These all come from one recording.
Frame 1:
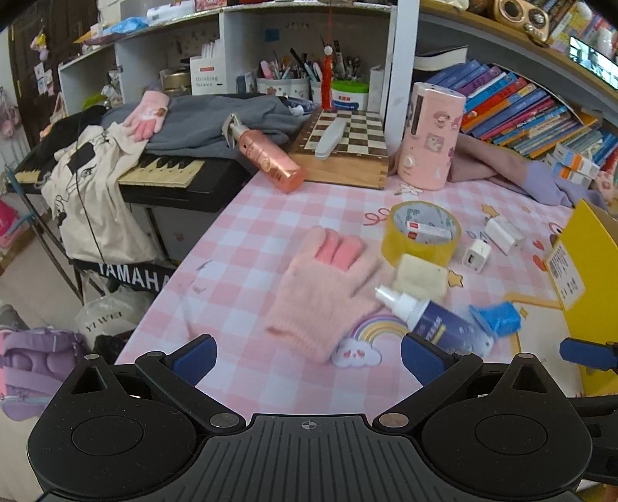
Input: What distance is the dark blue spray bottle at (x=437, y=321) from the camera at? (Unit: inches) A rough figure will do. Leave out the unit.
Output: 9
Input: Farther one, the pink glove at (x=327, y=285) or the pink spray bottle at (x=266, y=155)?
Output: pink spray bottle
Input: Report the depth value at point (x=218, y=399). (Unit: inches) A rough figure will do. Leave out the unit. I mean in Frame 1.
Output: 8
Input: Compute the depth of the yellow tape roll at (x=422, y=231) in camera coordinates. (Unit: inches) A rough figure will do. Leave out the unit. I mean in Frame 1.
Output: 12
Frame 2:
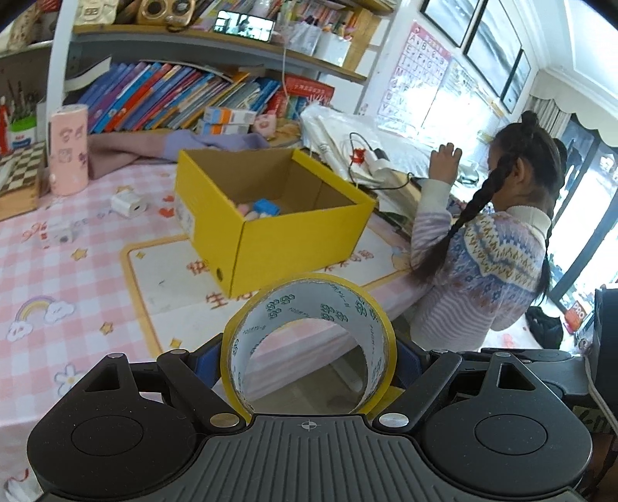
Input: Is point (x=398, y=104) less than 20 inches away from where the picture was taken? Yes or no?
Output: no
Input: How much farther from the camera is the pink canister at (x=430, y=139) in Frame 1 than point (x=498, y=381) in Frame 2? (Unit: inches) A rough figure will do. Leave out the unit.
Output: 12
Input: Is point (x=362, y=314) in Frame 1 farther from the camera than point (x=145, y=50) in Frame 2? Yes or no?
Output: no
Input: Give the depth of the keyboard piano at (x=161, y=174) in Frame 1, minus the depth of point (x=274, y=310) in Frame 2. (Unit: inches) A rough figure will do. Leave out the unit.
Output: 10
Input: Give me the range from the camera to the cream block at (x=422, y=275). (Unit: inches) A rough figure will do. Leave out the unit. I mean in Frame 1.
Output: 10
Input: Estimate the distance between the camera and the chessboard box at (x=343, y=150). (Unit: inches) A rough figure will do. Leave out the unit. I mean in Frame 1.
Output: 15
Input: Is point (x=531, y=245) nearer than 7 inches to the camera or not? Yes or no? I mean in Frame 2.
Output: no
